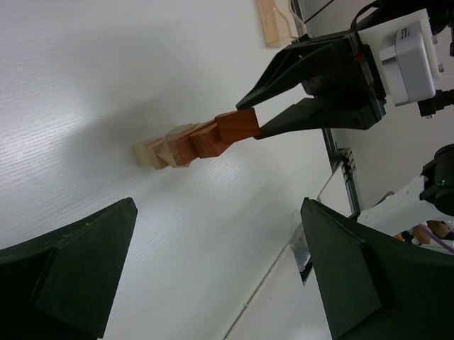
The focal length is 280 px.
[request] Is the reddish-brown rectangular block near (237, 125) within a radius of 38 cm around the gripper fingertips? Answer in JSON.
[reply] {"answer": true}
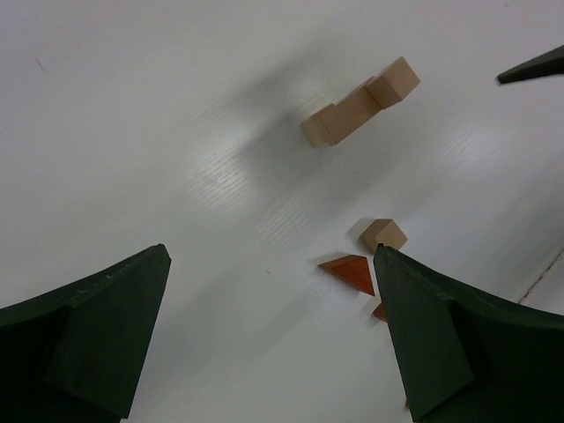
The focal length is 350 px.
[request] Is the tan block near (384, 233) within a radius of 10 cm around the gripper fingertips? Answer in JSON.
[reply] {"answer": false}
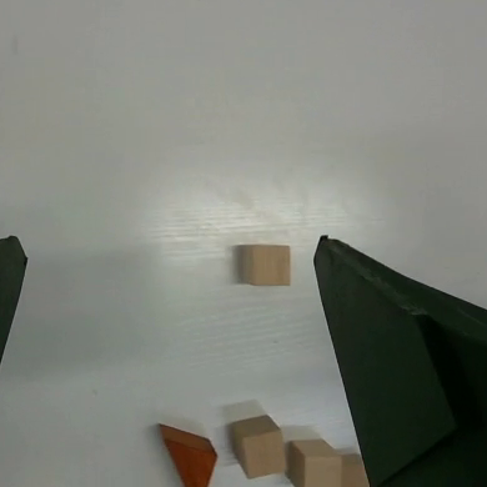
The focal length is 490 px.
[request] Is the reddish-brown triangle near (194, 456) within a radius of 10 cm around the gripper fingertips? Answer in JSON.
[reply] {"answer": false}
